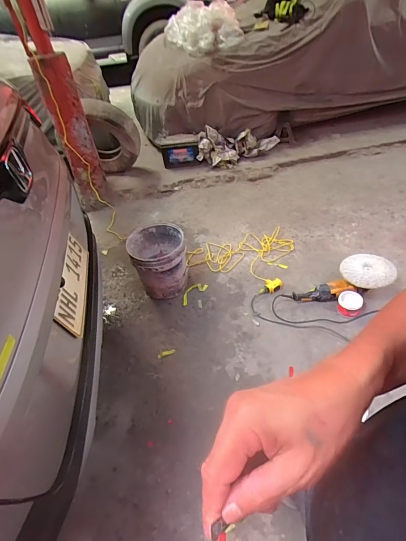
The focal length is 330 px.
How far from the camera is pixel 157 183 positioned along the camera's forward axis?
7.862 feet

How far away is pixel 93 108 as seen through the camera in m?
2.06

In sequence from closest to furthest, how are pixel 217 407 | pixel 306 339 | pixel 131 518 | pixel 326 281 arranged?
1. pixel 131 518
2. pixel 217 407
3. pixel 306 339
4. pixel 326 281

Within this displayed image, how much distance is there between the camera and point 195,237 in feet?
6.85

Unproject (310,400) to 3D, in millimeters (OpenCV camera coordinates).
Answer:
(74, 90, 227)

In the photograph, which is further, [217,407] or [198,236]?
[198,236]

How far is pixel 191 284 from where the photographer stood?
6.072 feet

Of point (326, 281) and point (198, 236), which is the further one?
point (198, 236)

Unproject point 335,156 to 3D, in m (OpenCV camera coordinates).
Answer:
(1.016, -0.875, 2.541)

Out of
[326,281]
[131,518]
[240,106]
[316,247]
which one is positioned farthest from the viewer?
[240,106]

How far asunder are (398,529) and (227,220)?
198.9 centimetres

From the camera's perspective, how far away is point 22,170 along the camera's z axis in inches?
30.13

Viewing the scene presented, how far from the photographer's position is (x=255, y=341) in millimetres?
1540

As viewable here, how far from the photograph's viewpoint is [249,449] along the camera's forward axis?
21.9cm

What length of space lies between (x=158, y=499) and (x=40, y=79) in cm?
202.3

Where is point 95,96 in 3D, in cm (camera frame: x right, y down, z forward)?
(-82.2, -132.6, 251.4)

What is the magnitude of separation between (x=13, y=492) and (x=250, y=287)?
4.231 feet

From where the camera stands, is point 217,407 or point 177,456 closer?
point 177,456

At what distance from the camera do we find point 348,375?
0.814 feet

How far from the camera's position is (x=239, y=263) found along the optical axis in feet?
6.17

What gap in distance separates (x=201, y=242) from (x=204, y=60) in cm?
130.1

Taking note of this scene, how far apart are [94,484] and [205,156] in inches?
82.95

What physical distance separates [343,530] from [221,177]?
2342 millimetres
